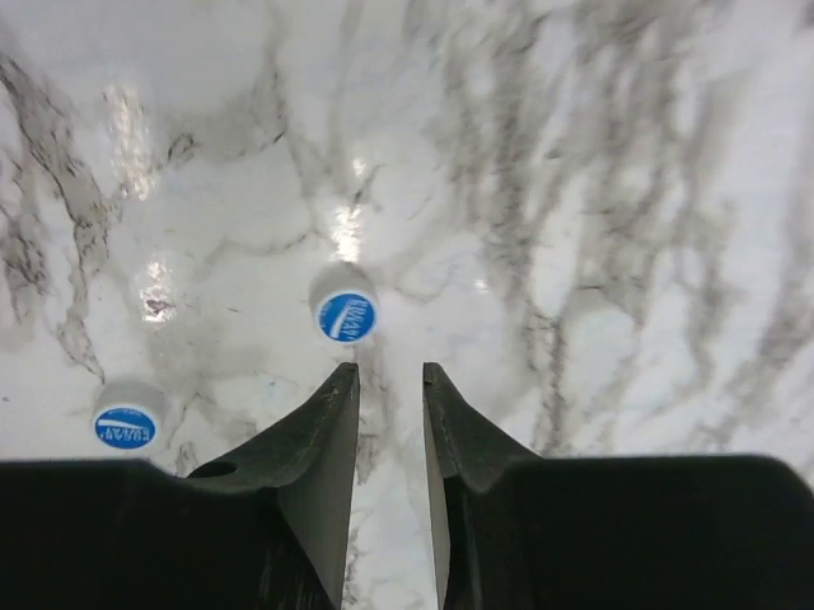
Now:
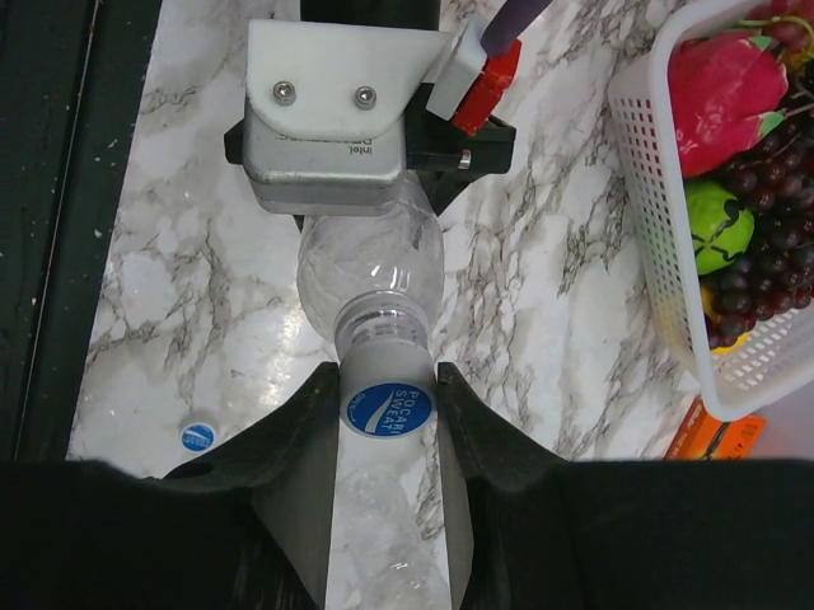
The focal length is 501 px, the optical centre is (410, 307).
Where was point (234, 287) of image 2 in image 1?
[82, 129]
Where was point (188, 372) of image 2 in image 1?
[69, 319]
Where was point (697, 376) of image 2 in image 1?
out of view
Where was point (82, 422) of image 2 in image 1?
out of view
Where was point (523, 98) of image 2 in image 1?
out of view
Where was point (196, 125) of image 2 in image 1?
out of view
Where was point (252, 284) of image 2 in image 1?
[118, 113]
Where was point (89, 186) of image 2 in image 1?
out of view
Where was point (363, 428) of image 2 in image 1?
moved
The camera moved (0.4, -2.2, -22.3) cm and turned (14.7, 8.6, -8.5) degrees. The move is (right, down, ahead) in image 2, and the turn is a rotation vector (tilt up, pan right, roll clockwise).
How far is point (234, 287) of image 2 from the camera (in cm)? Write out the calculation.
In image 1: (82, 129)
Lens distortion: small
Corrected for the turn = (82, 129) rotated by (-14.7, -8.6, 8.5) degrees = (15, 200)
Disparity in x = 15 - 234 = -219 px
Pixels from centre = 15 - 410 = -395 px
Depth = (focal length * move right - pixels from centre * move ahead) / disparity = (501 * 0.4 - (-395) * (-22.3)) / (-219) = (200.4 - 8808.5) / (-219) = -8608.1 / (-219) = 39.3 cm
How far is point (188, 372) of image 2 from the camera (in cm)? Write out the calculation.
In image 1: (69, 319)
Lens distortion: small
Corrected for the turn = (69, 319) rotated by (-14.7, -8.6, 8.5) degrees = (-75, 395)
Disparity in x = -75 - 188 = -263 px
Pixels from centre = -75 - 410 = -485 px
Depth = (focal length * move right - pixels from centre * move ahead) / disparity = (501 * 0.4 - (-485) * (-22.3)) / (-263) = (200.4 - 10815.5) / (-263) = -10615.1 / (-263) = 40.4 cm
